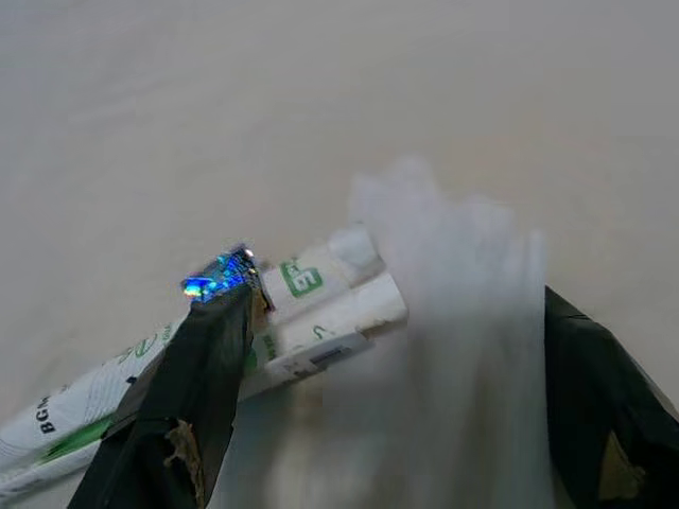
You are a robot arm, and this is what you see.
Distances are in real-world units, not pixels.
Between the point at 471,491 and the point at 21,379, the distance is five inches.
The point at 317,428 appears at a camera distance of four inches.
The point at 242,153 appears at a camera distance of six inches.
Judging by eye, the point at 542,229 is four inches from the camera.
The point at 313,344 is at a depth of four inches.
